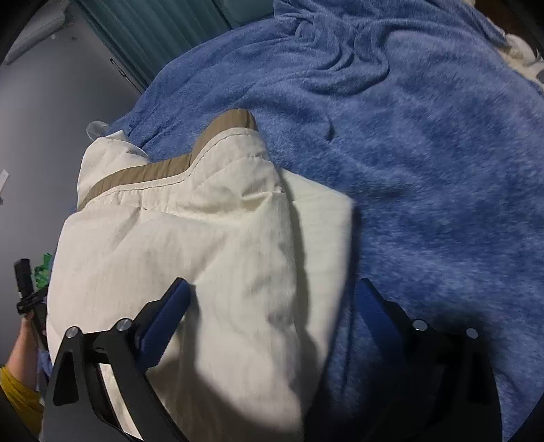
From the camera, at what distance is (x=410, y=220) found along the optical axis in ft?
0.399

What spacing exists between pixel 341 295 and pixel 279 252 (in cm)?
4.1

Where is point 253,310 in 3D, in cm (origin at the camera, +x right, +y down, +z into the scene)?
(-0.8, 3.9, 8.7)

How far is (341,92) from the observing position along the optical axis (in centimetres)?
22.4

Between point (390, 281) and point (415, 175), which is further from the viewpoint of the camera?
point (415, 175)

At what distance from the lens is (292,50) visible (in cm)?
31.8

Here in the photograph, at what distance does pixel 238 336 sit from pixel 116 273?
9.9cm

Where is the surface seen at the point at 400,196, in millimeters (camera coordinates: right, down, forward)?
(91, -18, 131)

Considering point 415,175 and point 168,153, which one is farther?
point 168,153

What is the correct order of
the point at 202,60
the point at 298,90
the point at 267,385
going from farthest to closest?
the point at 202,60 > the point at 298,90 > the point at 267,385

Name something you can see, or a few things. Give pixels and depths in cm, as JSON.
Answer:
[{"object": "blanket", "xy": [428, 163], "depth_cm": 12.4}]

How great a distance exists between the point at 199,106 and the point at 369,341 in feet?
1.444

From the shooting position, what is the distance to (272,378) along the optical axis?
6.9 cm

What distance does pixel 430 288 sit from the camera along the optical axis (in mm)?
90

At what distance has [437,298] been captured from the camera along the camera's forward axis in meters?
0.084

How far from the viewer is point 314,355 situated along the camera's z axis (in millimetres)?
88

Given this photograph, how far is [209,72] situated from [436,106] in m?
0.490

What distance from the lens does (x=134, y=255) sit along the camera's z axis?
0.121 meters
